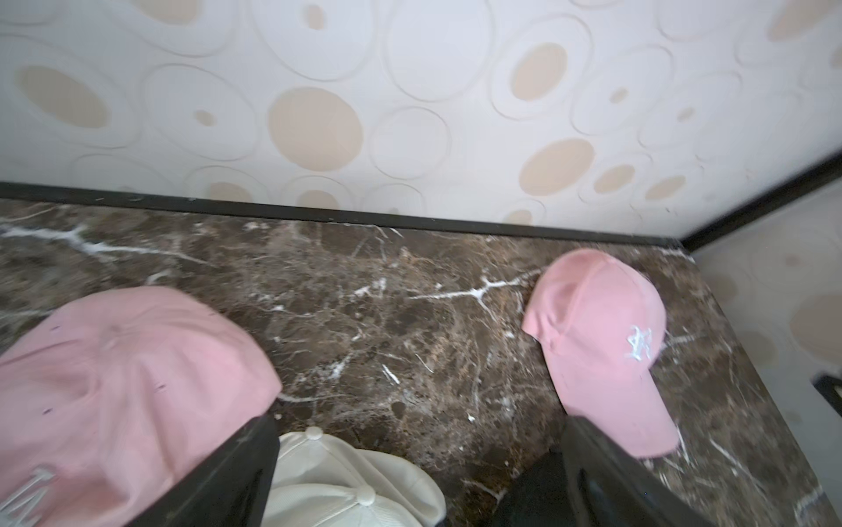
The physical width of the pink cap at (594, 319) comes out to 156 mm.
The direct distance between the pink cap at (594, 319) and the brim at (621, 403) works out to 99 mm.
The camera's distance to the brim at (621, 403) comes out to 359 mm.
